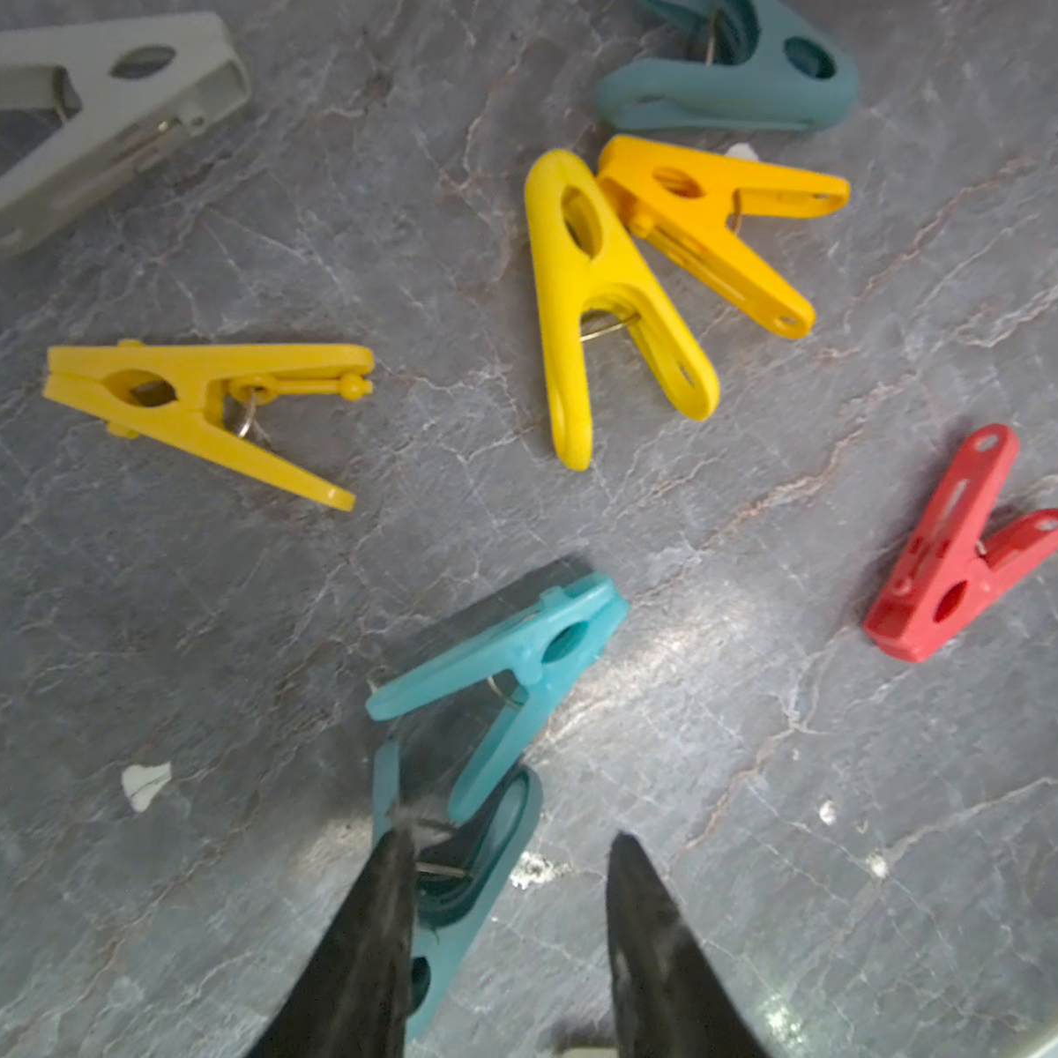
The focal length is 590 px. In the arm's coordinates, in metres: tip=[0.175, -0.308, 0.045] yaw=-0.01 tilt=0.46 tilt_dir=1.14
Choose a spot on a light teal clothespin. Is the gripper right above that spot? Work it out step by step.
Light teal clothespin: at (452, 901)
Where the gripper would land: (479, 782)
Offset right in the picture ≈ -0.006 m
Offset up in the picture ≈ -0.024 m
Picture right, in the arm's axes = (cos(yaw), sin(yaw)) = (cos(-0.01), sin(-0.01)) = (1.000, -0.010)
Picture up, in the arm's axes = (-sin(yaw), cos(yaw)) = (0.010, 1.000)
Move = offset right × picture right + offset up × picture up = -0.006 × (1.000, -0.010) + (-0.024) × (0.010, 1.000) = (-0.006, -0.024) m
Target = tip + move = (0.175, -0.308) + (-0.006, -0.024) = (0.169, -0.332) m
Distance to move = √((-0.006)² + (-0.024)²) = 0.025 m
Lined up (within 0.02 m)? 0.025 ≥ 0.02, so no
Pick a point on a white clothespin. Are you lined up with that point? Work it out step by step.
White clothespin: at (141, 82)
Where the gripper would land: (479, 782)
Offset right in the picture ≈ -0.058 m
Offset up in the picture ≈ 0.120 m
Picture right, in the arm's axes = (cos(yaw), sin(yaw)) = (cos(-0.01), sin(-0.01)) = (1.000, -0.010)
Picture up, in the arm's axes = (-sin(yaw), cos(yaw)) = (0.010, 1.000)
Move = offset right × picture right + offset up × picture up = -0.058 × (1.000, -0.010) + 0.120 × (0.010, 1.000) = (-0.057, 0.121) m
Target = tip + move = (0.175, -0.308) + (-0.057, 0.121) = (0.118, -0.187) m
Distance to move = √((-0.057)² + 0.121²) = 0.134 m
Lined up (within 0.02 m)? 0.134 ≥ 0.02, so no
